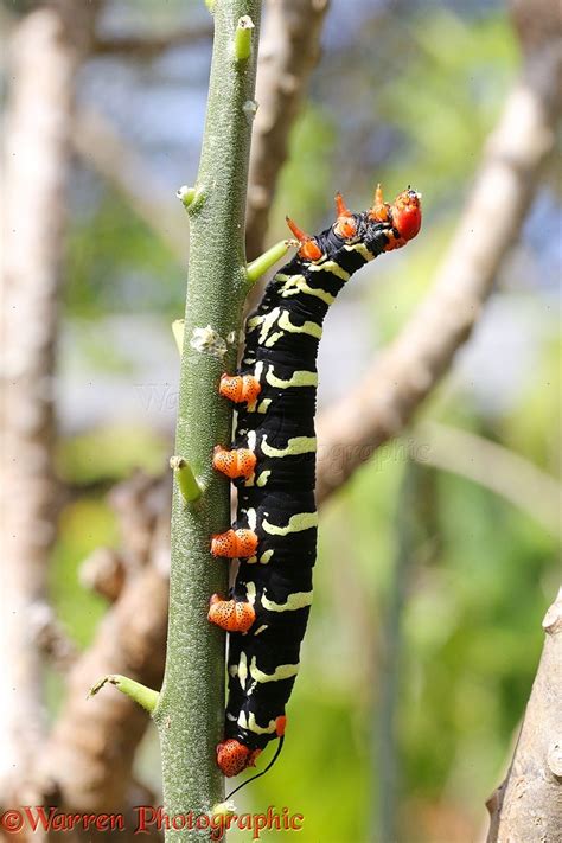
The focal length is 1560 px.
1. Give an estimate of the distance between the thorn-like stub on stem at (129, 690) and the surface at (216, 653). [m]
0.019 meters
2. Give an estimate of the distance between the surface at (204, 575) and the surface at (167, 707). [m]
0.028 meters
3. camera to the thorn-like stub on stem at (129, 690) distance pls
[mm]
315 millimeters
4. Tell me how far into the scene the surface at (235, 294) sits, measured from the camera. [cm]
31.0 centimeters
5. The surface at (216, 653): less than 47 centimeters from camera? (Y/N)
Y
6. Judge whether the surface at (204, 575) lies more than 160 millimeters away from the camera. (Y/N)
Y
